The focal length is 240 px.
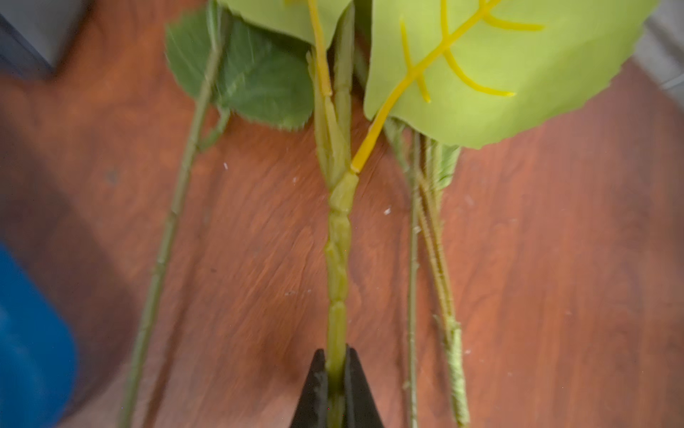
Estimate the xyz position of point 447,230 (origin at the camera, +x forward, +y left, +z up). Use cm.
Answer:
(15.9, -7.4, -0.5)

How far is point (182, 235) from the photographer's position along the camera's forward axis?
112 mm

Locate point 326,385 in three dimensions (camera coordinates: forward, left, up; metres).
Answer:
(0.073, 0.003, -0.046)

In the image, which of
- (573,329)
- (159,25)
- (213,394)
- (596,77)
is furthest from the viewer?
(573,329)

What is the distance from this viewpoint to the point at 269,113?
117mm

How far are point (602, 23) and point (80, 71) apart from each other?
20.8cm

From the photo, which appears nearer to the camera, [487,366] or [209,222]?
[209,222]

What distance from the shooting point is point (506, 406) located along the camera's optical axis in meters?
0.15

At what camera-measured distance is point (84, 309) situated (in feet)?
0.32

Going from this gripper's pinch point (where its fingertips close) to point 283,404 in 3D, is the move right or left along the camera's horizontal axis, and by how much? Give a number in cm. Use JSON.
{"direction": "left", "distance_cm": 2.4}

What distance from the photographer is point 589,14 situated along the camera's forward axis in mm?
78

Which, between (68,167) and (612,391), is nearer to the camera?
(68,167)

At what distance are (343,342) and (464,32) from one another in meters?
0.11

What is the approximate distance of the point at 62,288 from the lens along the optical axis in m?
0.10

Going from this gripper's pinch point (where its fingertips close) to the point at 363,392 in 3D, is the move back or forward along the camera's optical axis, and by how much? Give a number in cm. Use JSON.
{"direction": "back", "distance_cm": 2.3}

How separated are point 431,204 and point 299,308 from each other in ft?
0.32

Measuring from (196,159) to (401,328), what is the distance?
0.14 m

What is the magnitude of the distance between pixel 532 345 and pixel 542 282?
4.4 cm

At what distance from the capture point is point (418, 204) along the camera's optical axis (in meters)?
0.15

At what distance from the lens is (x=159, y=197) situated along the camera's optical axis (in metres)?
0.11

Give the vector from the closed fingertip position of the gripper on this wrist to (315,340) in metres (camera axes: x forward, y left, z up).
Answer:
(0.027, 0.010, -0.004)

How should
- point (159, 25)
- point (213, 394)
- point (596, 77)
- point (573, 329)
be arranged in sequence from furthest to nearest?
point (573, 329), point (159, 25), point (213, 394), point (596, 77)

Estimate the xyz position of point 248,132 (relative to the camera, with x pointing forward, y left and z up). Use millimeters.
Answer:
(130, 48, 46)

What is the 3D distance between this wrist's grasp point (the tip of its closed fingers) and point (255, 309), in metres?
0.04

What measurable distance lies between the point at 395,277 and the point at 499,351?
0.287 feet

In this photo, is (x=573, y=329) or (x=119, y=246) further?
(x=573, y=329)

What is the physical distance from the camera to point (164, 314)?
10.5cm
